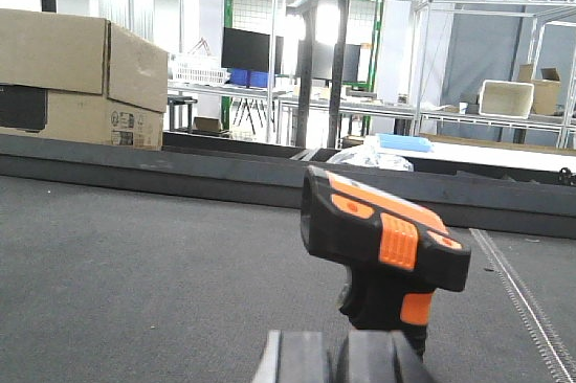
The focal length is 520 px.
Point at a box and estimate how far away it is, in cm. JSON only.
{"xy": [85, 81], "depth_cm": 90.9}
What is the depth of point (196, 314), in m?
0.511
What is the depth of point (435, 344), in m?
0.493
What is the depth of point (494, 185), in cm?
88.0
